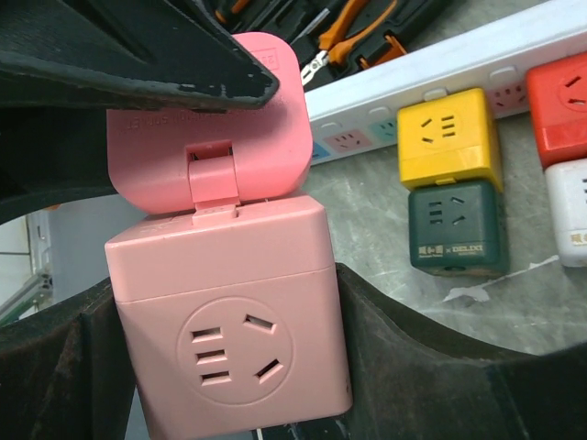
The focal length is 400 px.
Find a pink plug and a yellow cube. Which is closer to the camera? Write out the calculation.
Pink plug: at (225, 275), depth ≈ 10.1 cm
Yellow cube: at (448, 139), depth ≈ 27.1 cm
Compare the depths: 10.1 < 27.1
Answer: pink plug
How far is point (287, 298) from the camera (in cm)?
10.2
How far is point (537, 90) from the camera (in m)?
0.244
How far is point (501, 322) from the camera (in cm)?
29.0
